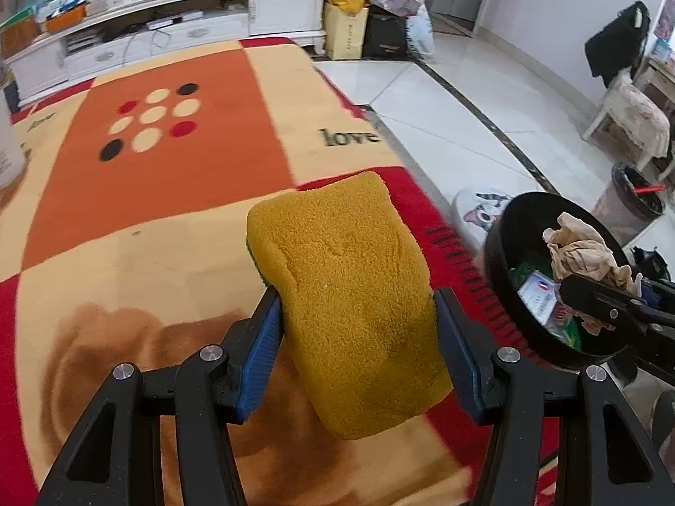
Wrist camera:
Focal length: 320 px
In reality, the yellow sponge @ (348, 271) is 2 inches wide.
